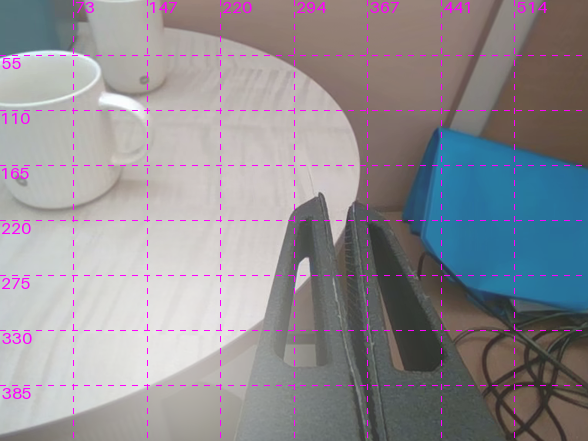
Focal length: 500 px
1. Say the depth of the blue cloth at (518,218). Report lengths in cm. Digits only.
73
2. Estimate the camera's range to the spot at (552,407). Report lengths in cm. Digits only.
61
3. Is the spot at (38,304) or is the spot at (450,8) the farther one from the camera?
spot at (450,8)
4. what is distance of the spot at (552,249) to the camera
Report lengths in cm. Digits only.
72
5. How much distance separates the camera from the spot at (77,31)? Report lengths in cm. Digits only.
66
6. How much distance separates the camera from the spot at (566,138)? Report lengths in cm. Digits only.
79
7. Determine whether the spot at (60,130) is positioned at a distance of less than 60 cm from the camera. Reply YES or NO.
YES.
